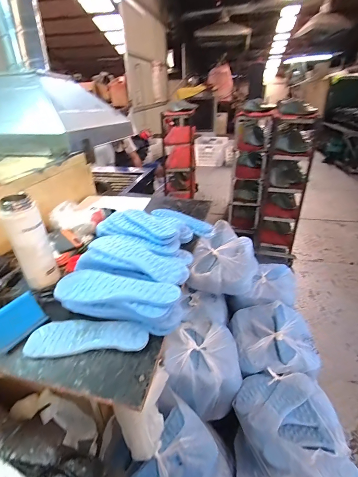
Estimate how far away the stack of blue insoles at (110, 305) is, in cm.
55.1
